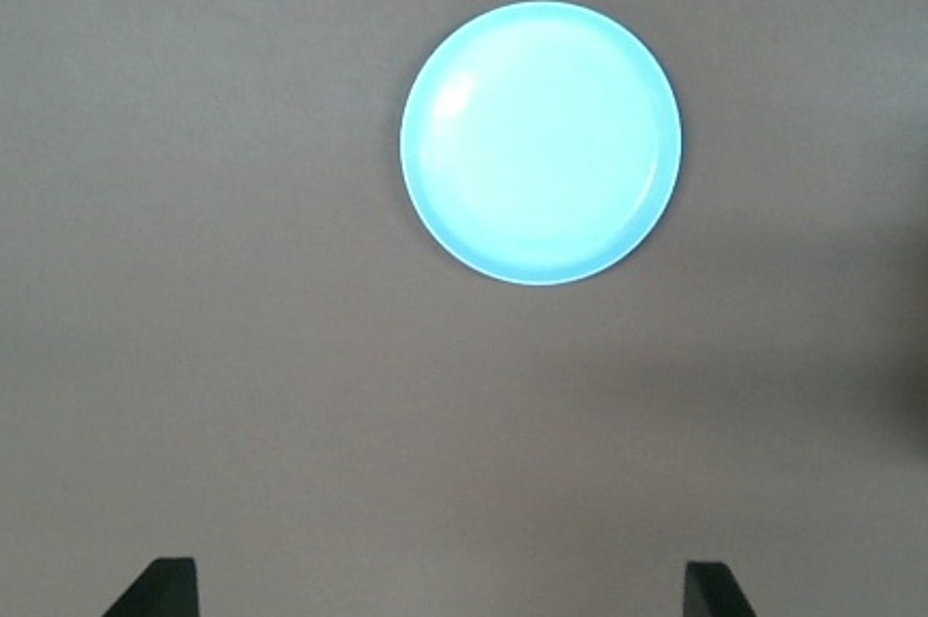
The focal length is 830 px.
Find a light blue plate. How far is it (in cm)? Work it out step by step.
Pixel: (539, 132)
Edges: (540, 3), (540, 284)
Size in pixels = 284 - 3 = 281 px
True size ≈ 18.4 cm
Distance = focal length × true size / size in pixels = 830 × 18.4 / 281 = 54.3 cm
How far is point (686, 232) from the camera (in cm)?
56.9
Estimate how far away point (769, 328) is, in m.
0.579
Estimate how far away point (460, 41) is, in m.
0.539
